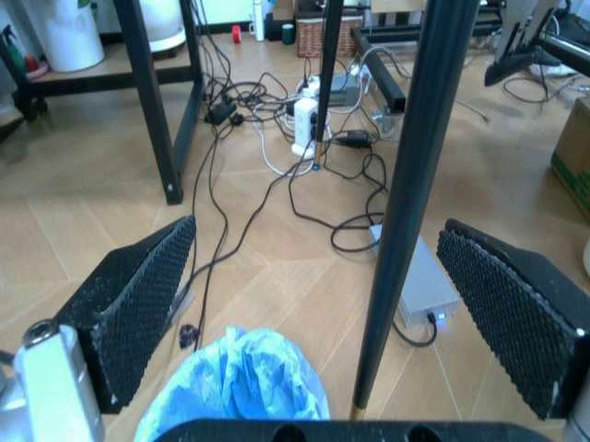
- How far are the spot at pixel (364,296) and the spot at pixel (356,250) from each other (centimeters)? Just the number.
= 12.3
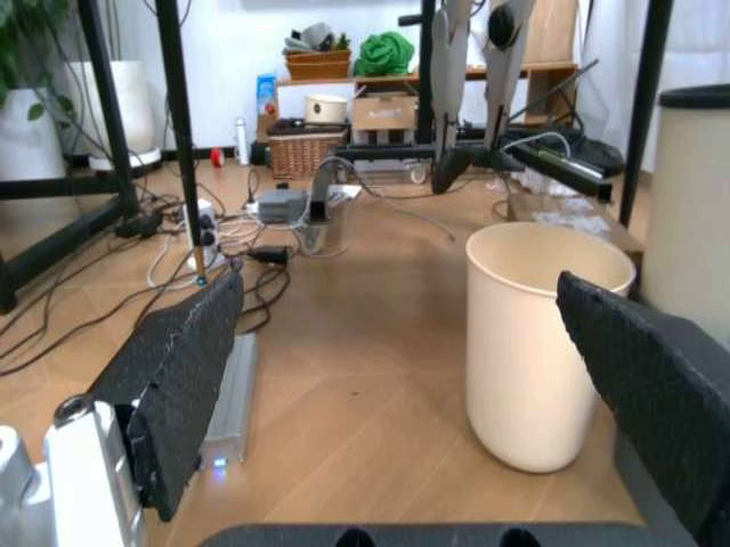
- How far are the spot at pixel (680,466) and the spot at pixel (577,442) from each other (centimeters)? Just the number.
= 55.0
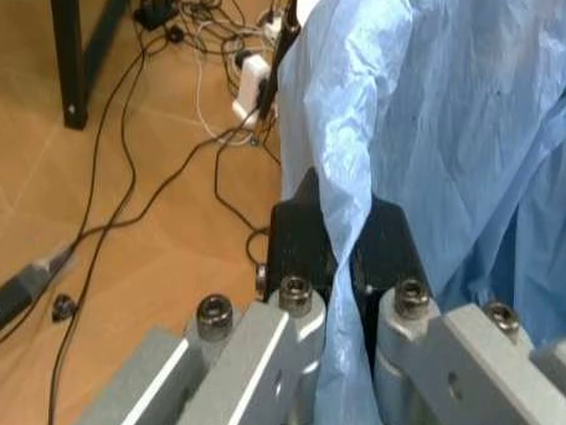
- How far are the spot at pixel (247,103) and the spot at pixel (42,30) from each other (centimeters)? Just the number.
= 72.0
